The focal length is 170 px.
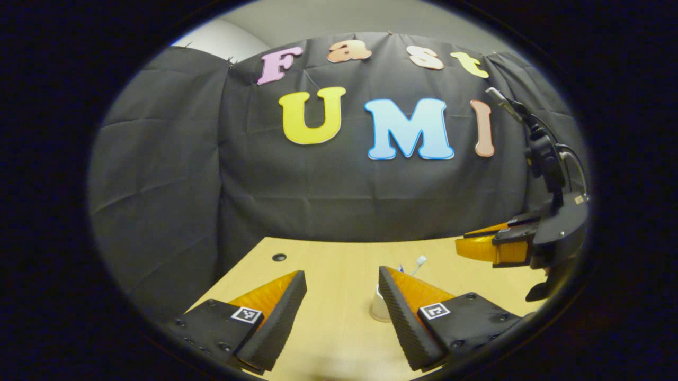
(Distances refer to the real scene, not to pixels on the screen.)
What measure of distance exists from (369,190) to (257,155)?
0.624 meters

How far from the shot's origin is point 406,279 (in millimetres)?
112

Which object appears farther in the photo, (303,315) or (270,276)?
(270,276)

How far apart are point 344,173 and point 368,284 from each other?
53.9cm

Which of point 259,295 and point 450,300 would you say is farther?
point 259,295

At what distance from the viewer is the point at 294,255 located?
2.094ft

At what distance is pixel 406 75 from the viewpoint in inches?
24.33

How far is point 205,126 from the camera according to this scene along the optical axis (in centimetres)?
68.1

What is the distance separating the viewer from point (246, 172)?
83.4 centimetres

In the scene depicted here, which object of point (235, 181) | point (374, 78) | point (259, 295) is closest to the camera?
point (259, 295)

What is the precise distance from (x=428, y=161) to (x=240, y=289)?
37.72 inches

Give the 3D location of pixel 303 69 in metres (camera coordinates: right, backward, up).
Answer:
(-0.213, -0.747, 0.866)

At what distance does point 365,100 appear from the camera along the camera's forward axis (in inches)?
28.18

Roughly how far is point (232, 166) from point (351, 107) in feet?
2.515

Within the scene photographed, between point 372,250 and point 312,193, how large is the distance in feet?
1.329

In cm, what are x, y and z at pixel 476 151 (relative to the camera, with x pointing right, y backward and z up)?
(70.2, -62.2, 25.1)

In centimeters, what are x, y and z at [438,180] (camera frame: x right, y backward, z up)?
(47.1, -69.9, 7.6)

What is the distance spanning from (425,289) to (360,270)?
501 mm

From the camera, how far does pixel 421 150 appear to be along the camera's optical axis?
69.3cm

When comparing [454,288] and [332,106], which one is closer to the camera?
[454,288]

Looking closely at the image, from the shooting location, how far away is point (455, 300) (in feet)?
0.198

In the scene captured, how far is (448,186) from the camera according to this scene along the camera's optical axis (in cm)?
69.7

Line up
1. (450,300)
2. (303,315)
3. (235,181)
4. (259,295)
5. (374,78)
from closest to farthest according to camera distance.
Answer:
(450,300) → (259,295) → (303,315) → (374,78) → (235,181)
